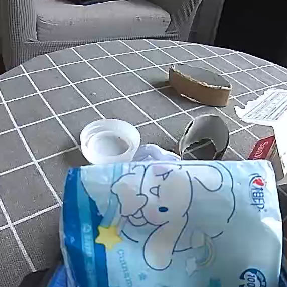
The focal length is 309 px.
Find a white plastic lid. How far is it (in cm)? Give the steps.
Position in the image: (108, 141)
Endpoints: (80, 144), (140, 138)
Size in pixels = sqrt((140 - 80)**2 + (144 - 138)**2) = 60 px
Real size ~ 4.1 cm
Depth = focal length * real size / size in pixels = 309 * 4.1 / 60 = 21.1 cm
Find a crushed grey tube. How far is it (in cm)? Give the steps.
Position in the image: (205, 138)
Endpoints: (183, 134), (229, 138)
Size in pixels = sqrt((229 - 183)**2 + (138 - 134)**2) = 46 px
Real size ~ 3.4 cm
Depth = focal length * real size / size in pixels = 309 * 3.4 / 46 = 22.8 cm
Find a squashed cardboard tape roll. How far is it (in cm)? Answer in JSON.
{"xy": [201, 84], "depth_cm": 26.2}
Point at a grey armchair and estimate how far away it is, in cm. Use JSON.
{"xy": [101, 19], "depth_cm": 90.5}
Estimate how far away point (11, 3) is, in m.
0.71
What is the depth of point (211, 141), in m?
0.23
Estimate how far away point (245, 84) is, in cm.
32.1
